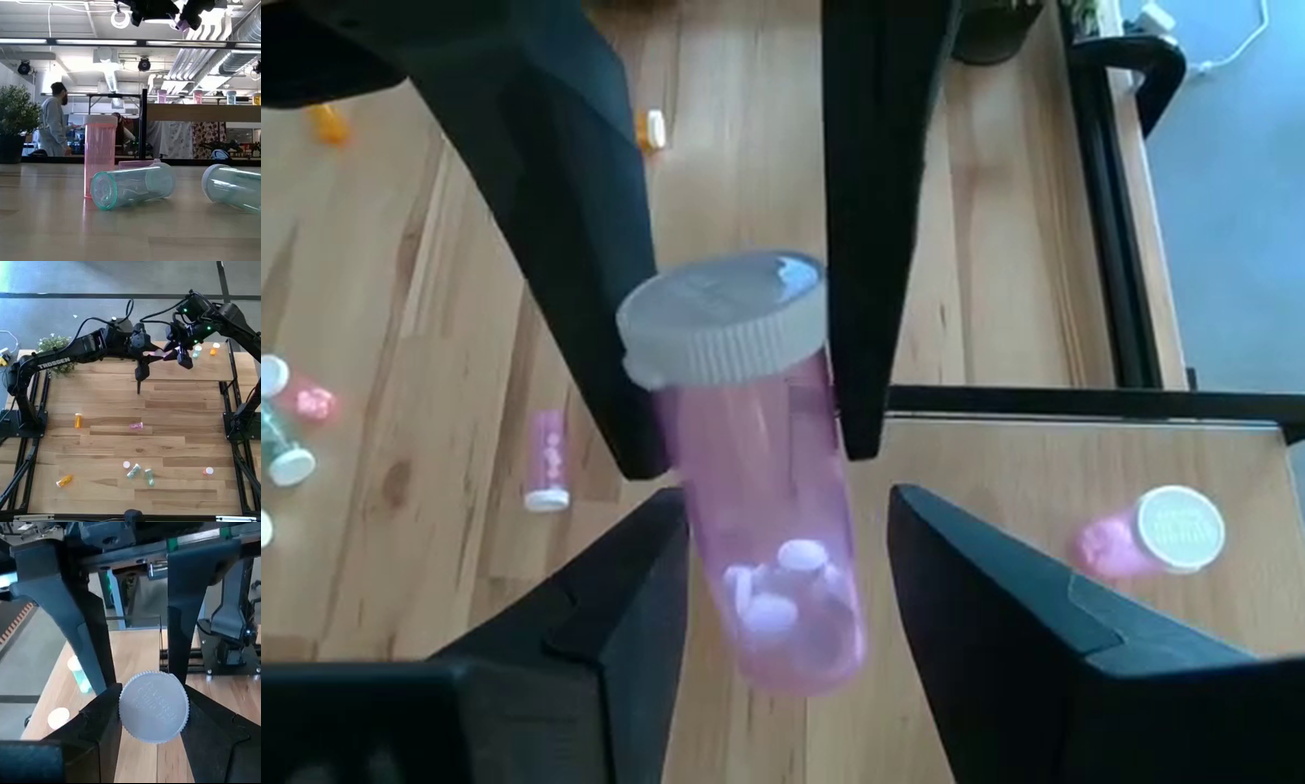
Prompt: For the pink medicine bottle seen at (763, 522), what's the left/right correction for the gripper?
Response: 0.6 cm to the left.

Prompt: What is the distance between the camera and the pink medicine bottle seen at (763, 522)?
Response: 10.0 cm.

